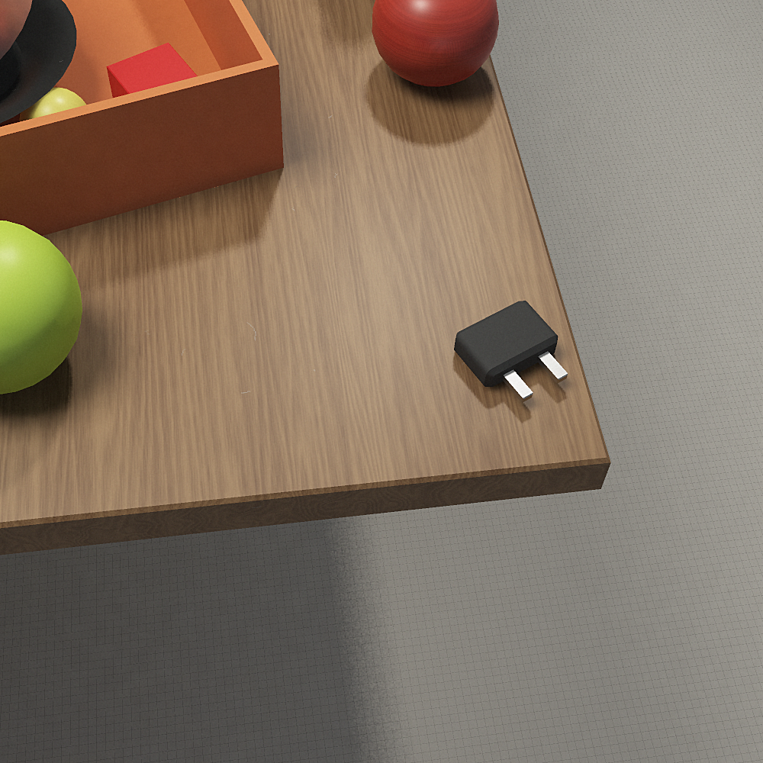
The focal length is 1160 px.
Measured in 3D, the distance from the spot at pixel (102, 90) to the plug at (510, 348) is 30 cm.
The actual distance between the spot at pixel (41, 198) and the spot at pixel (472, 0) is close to 27 cm.
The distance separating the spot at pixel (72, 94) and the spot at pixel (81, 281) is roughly 11 cm.
